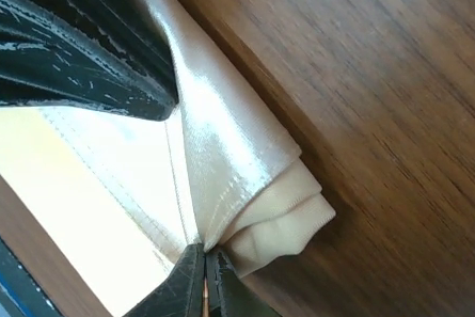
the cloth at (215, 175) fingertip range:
3.9 centimetres.
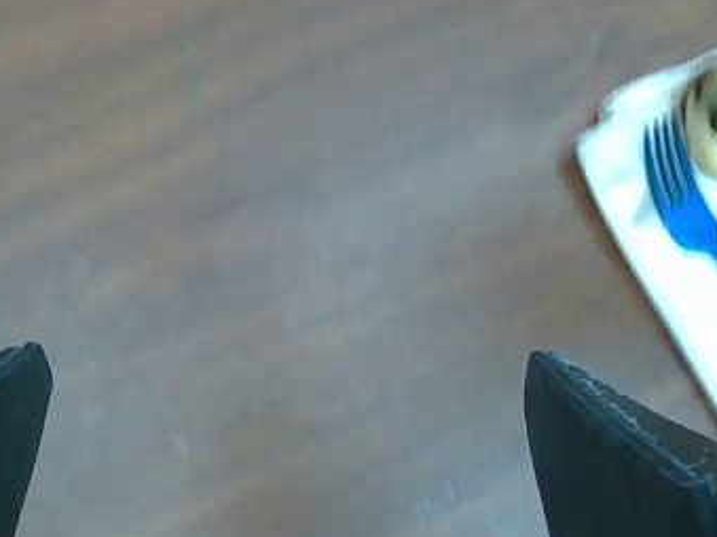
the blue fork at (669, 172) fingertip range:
23.8 centimetres.
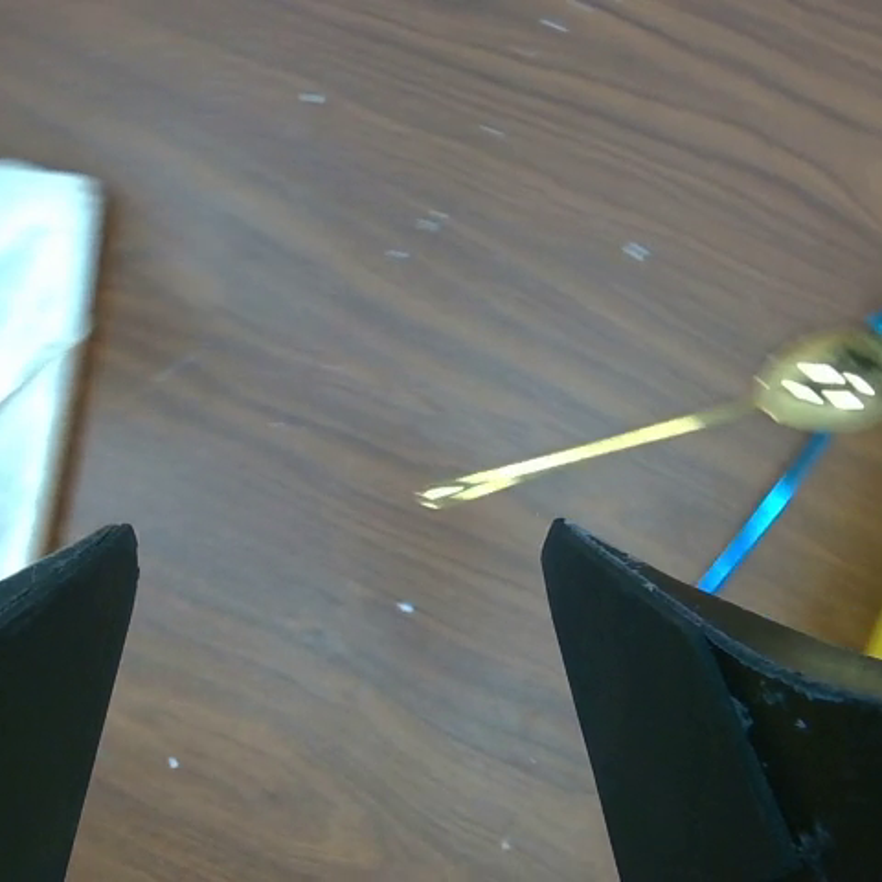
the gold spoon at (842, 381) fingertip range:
25.4 centimetres.
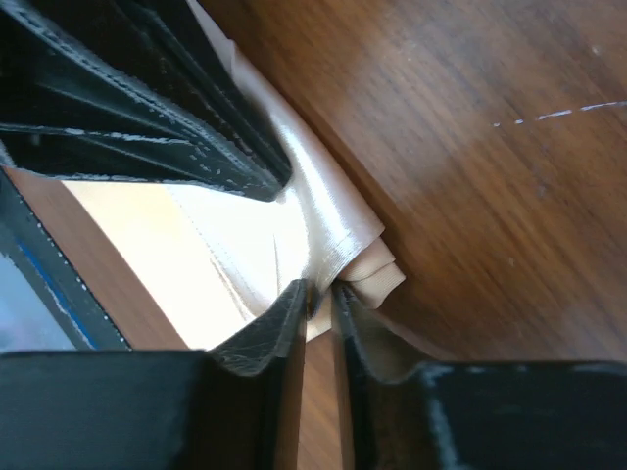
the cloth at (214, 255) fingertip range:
6.0 centimetres.
